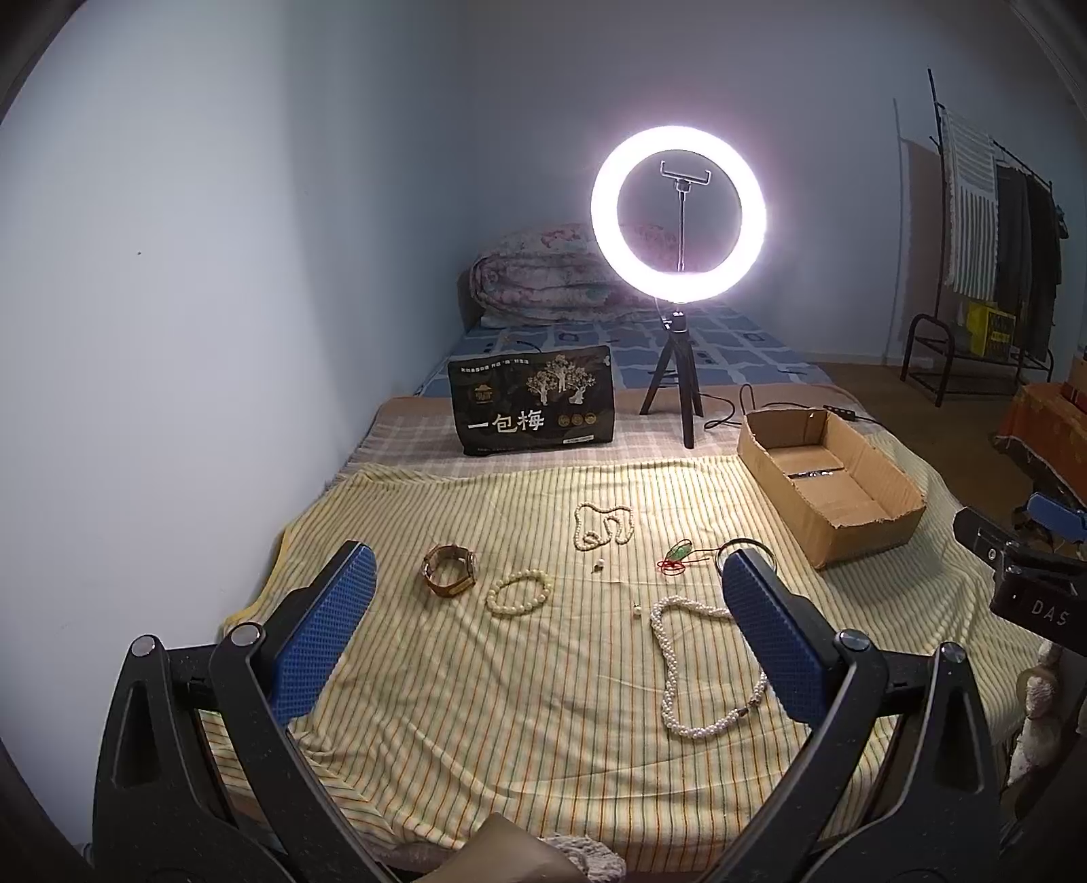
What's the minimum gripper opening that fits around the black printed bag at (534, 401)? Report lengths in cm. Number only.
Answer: 14.5
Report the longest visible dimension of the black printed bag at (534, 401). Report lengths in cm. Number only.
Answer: 24.0
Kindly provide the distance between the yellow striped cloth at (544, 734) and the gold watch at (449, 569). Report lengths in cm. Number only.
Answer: 21.1
